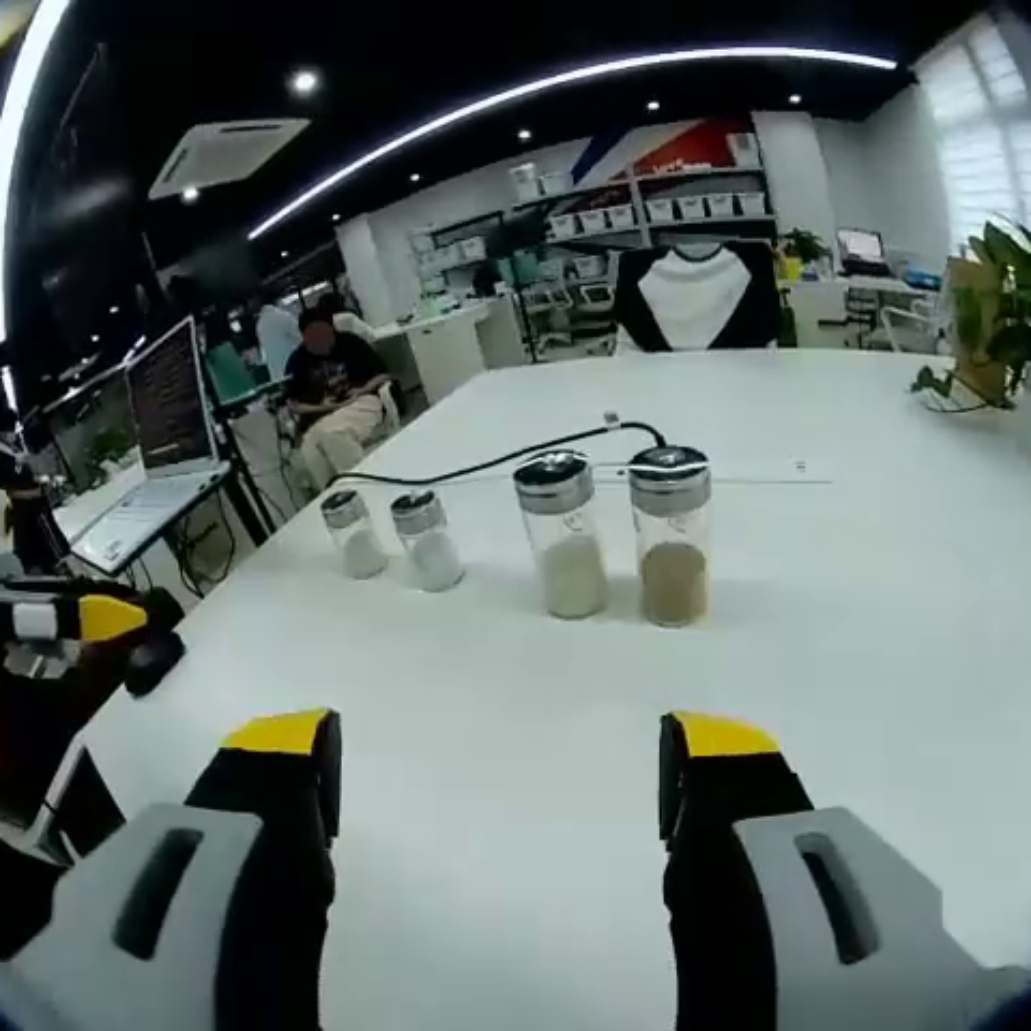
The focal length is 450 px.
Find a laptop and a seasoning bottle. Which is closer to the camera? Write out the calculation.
Laptop: at (177, 445), depth ≈ 63.2 cm
Seasoning bottle: at (555, 484), depth ≈ 29.4 cm
Comparison: 29.4 < 63.2
Answer: seasoning bottle
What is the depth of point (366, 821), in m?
0.230
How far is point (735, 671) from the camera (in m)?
0.260
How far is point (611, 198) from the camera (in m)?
3.927
